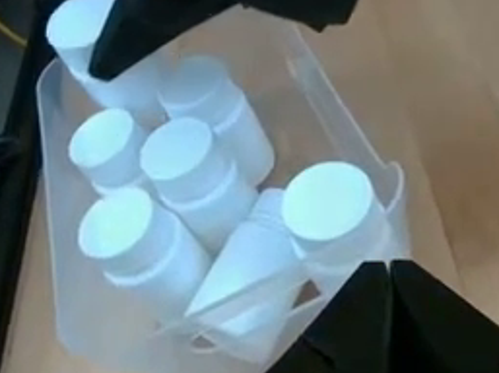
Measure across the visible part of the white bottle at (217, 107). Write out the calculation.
Actual size ≈ 6.5 cm
Endpoints: (175, 72), (274, 154)
Apparent size = √((274 − 175)² + (154 − 72)²) = 129 px
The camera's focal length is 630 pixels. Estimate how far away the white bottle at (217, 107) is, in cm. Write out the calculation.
Distance = focal length × actual size / apparent size = 630 × 6.5 / 129 = 31.7 cm
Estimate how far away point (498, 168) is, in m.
0.313
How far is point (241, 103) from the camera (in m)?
0.305
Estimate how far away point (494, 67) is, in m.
0.353
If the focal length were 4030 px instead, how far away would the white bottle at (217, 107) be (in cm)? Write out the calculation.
Distance = focal length × actual size / apparent size = 4030 × 6.5 / 129 = 203.1 cm
